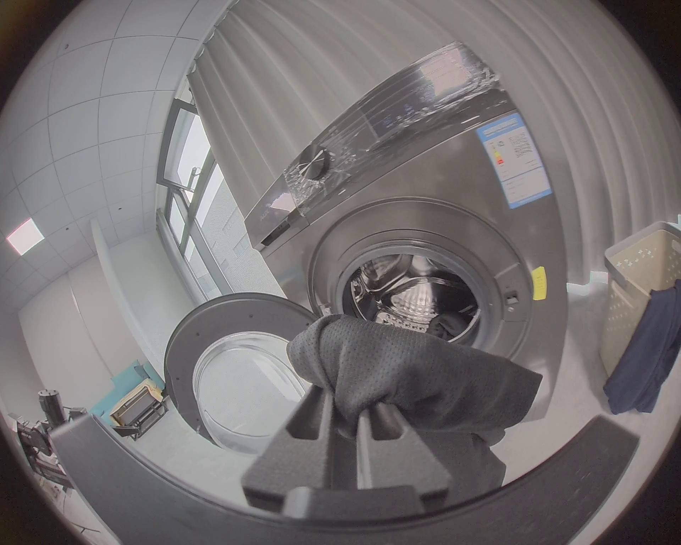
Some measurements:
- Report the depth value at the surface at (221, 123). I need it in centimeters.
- 94.5 centimeters
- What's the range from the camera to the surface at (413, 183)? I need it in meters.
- 0.231 meters
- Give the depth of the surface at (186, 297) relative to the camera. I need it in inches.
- 109.3 inches
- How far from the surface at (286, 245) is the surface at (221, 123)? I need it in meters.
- 1.362 meters
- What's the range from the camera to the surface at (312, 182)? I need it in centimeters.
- 29.6 centimeters
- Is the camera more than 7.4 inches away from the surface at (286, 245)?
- Yes
